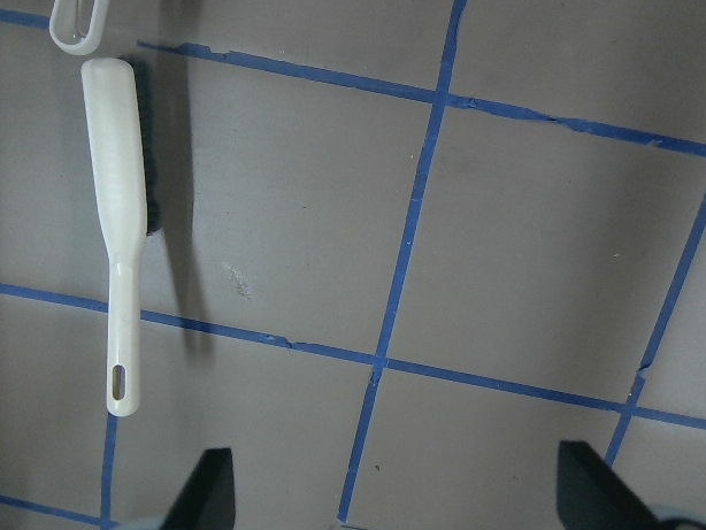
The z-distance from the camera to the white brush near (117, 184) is 40.7 cm.
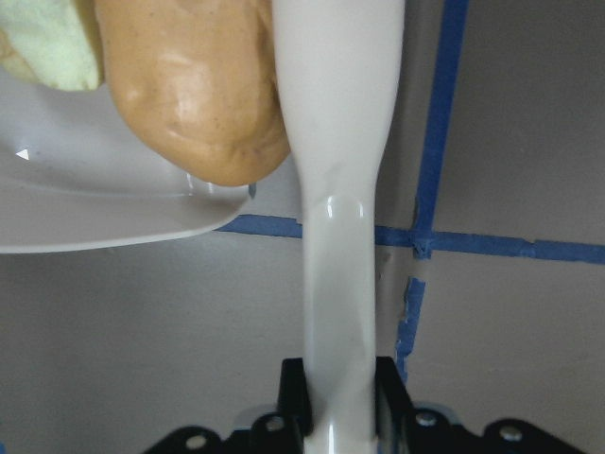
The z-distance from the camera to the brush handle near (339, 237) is 13.2 cm.
